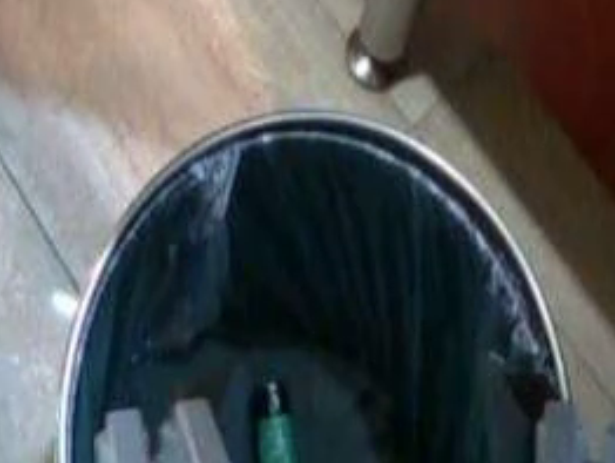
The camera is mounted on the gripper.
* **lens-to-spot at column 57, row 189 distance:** 62.6 centimetres
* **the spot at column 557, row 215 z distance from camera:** 69.7 centimetres
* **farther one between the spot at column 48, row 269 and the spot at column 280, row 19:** the spot at column 280, row 19
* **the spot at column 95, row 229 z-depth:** 62.3 centimetres
